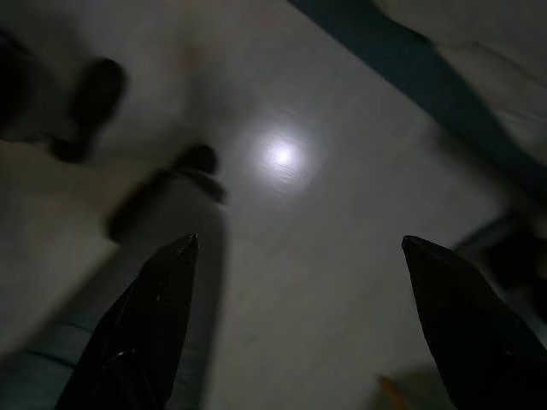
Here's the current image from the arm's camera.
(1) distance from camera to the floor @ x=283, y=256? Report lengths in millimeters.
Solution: 675
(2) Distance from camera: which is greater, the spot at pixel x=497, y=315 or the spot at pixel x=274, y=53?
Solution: spot at pixel x=274, y=53
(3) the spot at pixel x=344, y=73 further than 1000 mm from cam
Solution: No.
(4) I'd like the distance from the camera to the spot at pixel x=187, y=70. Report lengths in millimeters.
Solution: 583
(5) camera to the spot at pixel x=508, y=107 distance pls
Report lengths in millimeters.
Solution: 357
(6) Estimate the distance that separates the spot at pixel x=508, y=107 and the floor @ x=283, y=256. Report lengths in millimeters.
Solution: 440
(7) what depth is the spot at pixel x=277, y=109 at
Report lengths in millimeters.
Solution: 611
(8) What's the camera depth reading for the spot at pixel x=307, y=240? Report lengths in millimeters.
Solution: 673
